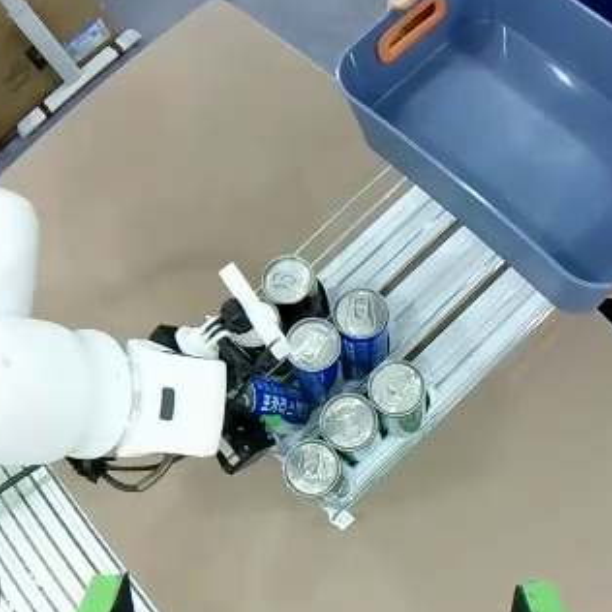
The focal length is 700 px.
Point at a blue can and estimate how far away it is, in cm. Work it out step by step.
Location: (314, 339)
Opposite edges: (291, 363), (340, 358)
Size in pixels = √((340 − 291)² + (363 − 358)²) = 49 px
Actual size ≈ 4.3 cm
Distance from the camera = focal length × actual size / size in pixels = 700 × 4.3 / 49 = 61.4 cm
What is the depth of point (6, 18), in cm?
165.3
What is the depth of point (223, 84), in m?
0.875
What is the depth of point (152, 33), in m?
1.910
